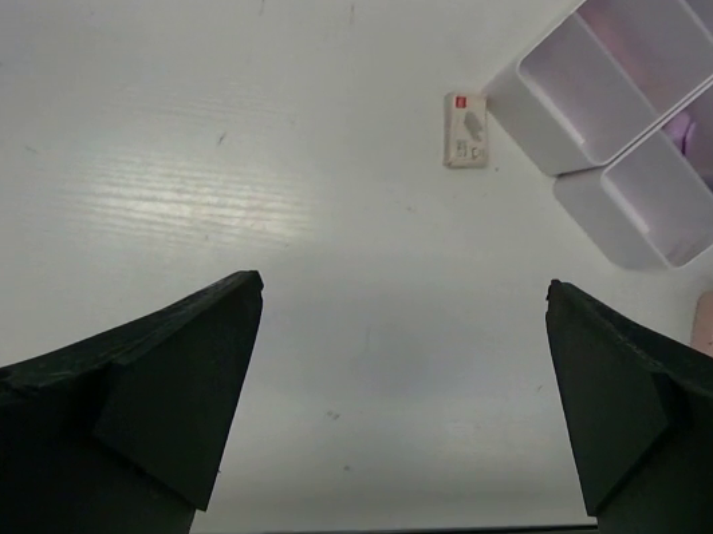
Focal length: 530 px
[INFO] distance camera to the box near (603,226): 40.6 centimetres
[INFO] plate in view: nope
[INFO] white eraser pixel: (463,129)
